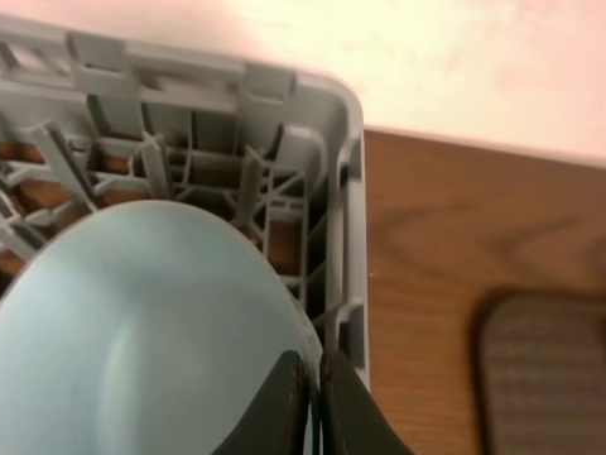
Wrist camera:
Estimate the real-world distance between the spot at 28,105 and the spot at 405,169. 28 cm
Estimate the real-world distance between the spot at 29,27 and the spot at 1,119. 8 cm
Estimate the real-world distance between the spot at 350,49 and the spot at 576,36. 15 cm
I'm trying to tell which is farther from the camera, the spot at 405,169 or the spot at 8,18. The spot at 405,169
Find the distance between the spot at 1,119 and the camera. 27 cm
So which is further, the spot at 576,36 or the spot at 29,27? The spot at 576,36
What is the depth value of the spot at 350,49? 28 cm
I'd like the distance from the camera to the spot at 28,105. 26 cm
